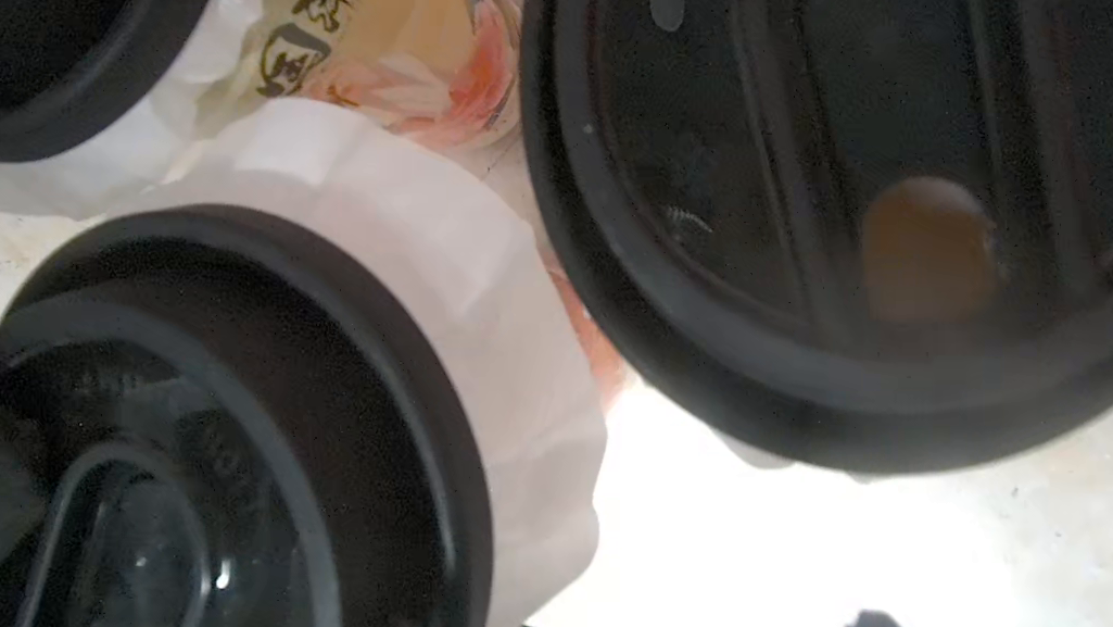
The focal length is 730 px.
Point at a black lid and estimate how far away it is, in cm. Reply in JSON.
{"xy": [225, 384], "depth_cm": 8.6}
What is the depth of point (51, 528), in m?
0.098
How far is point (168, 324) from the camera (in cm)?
8.8
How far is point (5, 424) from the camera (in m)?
0.095
